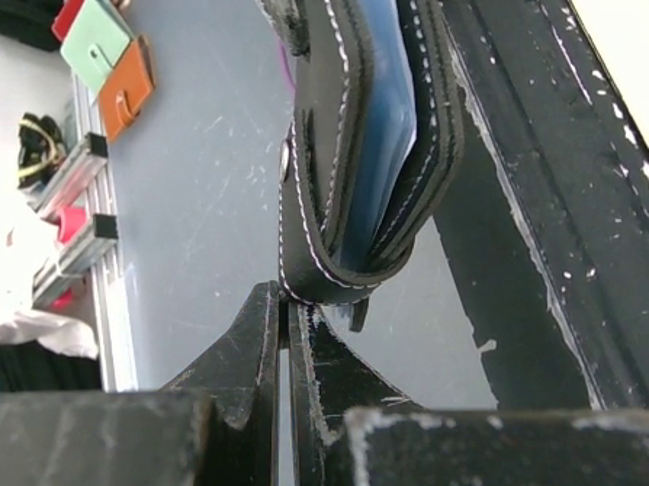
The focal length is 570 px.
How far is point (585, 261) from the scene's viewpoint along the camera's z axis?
10.87 inches

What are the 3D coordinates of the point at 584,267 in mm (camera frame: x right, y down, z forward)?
(123, 12, 276)

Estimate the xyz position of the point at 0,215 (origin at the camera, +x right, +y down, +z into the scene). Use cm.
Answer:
(-48.8, -4.1, 82.9)

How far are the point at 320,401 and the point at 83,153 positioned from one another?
2.227 feet

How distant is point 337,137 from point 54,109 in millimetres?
2869

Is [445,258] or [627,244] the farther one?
[445,258]

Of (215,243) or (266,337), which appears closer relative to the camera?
(266,337)

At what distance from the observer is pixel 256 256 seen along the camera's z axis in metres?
0.45

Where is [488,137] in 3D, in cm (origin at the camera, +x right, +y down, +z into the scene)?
(8.9, -5.8, 31.3)

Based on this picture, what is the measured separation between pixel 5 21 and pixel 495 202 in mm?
2788

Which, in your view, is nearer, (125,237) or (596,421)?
(596,421)

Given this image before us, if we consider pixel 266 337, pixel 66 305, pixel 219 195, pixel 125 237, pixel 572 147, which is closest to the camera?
pixel 266 337

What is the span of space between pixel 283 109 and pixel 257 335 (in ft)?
1.17

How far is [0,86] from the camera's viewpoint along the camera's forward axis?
2.42 meters

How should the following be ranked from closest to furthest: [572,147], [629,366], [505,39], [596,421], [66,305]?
[596,421]
[629,366]
[572,147]
[505,39]
[66,305]

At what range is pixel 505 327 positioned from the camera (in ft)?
0.98

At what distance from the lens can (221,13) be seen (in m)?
0.51

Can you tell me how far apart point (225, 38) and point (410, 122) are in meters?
0.46

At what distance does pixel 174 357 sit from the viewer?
53.5 centimetres

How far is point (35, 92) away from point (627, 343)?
2813 millimetres

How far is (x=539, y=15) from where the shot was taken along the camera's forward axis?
0.30 metres

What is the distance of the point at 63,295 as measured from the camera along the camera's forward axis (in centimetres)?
76.8

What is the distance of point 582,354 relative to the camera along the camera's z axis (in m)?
0.27
